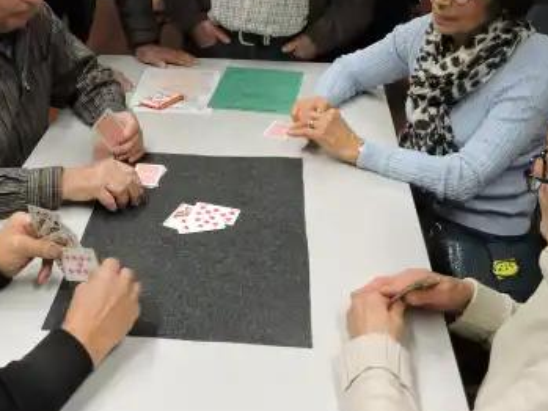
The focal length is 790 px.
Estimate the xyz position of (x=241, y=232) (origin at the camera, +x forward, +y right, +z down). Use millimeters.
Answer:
(1542, -65, 53)

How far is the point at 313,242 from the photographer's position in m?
1.54

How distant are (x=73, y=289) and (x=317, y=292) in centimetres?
42

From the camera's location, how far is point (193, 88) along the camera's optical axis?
225 centimetres

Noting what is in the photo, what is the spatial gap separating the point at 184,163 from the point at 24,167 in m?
0.37

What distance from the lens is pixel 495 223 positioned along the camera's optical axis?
1995 mm

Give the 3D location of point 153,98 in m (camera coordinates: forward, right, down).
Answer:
(2.15, -0.33, -0.30)

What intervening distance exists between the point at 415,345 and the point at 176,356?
38 cm

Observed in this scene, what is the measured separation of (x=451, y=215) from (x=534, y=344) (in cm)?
94

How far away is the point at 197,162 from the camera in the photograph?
1.82 meters

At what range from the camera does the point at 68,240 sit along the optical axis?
1.38 m

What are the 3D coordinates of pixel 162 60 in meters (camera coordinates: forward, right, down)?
(2.43, -0.35, -0.46)

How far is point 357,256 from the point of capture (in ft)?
4.93

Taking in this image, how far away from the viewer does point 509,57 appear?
6.20 feet

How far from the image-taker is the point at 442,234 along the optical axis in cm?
204

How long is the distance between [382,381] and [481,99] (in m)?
1.02

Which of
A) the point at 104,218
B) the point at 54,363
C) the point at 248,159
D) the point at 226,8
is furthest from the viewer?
the point at 226,8

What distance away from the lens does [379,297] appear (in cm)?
128

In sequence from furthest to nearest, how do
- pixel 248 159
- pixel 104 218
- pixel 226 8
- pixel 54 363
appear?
pixel 226 8 > pixel 248 159 > pixel 104 218 > pixel 54 363

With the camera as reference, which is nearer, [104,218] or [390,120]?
[104,218]

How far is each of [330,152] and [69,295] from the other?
0.78 meters

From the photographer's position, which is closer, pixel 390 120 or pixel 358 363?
pixel 358 363

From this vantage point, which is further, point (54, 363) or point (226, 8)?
point (226, 8)
